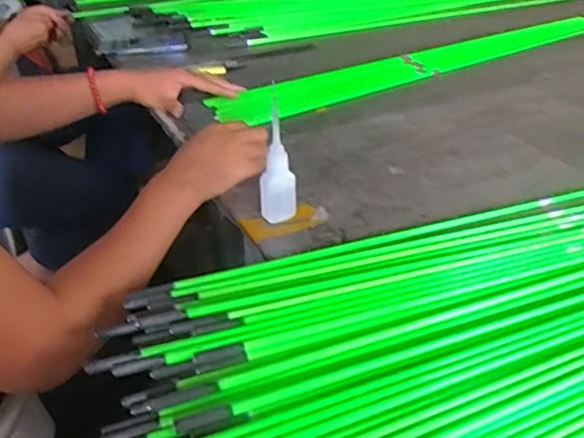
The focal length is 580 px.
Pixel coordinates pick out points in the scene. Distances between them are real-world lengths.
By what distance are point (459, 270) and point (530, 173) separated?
0.240m

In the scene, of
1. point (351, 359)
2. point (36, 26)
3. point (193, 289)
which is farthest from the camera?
point (36, 26)

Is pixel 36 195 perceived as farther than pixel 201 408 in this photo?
Yes

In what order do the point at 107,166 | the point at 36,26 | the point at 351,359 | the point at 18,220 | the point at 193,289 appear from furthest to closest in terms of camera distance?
the point at 107,166
the point at 18,220
the point at 36,26
the point at 193,289
the point at 351,359

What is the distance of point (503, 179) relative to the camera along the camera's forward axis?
26.56 inches

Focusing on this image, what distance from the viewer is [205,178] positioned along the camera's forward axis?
0.631m

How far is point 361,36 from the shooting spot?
3.837ft

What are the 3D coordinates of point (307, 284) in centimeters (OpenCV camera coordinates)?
(1.4, 5.7, 50.0)

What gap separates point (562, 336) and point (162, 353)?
12.16 inches

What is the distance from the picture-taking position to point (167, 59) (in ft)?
3.486

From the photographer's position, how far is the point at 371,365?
1.404 feet

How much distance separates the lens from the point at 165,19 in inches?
45.82

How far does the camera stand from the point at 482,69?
96.9 centimetres

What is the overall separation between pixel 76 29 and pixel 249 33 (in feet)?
1.491

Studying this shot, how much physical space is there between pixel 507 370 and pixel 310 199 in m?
0.281

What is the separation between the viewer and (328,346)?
17.48 inches

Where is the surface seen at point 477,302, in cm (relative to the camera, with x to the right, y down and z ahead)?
(15.5, 7.0, 48.2)

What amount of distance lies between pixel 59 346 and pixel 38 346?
0.071 ft

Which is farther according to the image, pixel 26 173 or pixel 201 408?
pixel 26 173

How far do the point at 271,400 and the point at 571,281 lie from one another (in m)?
0.288

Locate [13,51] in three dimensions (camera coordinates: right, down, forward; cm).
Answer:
(-58.8, -35.3, 122.1)

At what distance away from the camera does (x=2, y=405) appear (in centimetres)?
54.7

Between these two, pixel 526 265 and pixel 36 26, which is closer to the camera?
pixel 526 265
